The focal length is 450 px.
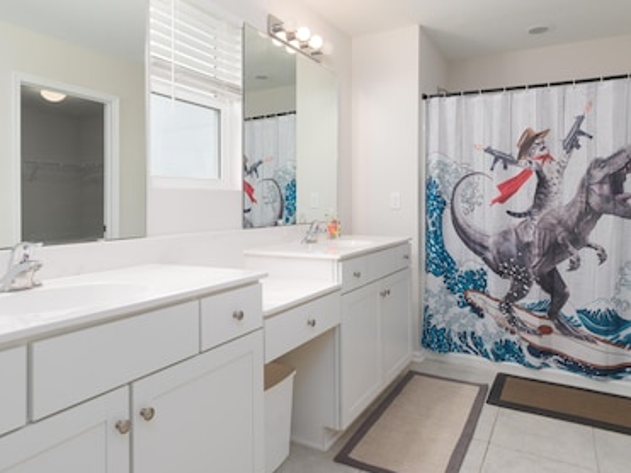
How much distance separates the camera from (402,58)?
9.82 feet

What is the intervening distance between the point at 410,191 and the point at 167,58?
72.4 inches

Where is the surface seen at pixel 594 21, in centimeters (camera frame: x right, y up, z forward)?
(184, 143, 287)

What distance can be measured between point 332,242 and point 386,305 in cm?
47

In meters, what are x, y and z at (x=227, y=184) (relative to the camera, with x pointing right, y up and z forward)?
(-0.42, 0.26, 2.11)

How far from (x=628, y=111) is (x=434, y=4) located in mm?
1277

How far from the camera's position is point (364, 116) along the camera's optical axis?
10.4ft

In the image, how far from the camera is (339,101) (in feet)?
9.84

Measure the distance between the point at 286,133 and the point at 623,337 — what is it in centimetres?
225

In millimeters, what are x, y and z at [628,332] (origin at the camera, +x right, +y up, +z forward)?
(1782, -533, 2628)

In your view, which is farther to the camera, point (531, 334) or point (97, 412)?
point (531, 334)

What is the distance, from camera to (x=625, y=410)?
2.47m

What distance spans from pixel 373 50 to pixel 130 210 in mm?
2197

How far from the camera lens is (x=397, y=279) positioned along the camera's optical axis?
2.69 m

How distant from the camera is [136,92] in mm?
1617

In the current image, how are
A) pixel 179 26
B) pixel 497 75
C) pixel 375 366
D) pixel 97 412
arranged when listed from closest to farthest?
pixel 97 412 → pixel 179 26 → pixel 375 366 → pixel 497 75

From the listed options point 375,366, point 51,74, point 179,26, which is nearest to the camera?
point 51,74

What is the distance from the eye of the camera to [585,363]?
2734 millimetres

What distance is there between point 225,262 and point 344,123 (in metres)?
1.49

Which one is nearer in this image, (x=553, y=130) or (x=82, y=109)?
(x=82, y=109)

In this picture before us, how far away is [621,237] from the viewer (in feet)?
8.57

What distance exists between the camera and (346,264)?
209 centimetres

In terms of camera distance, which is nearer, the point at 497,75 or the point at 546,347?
the point at 546,347
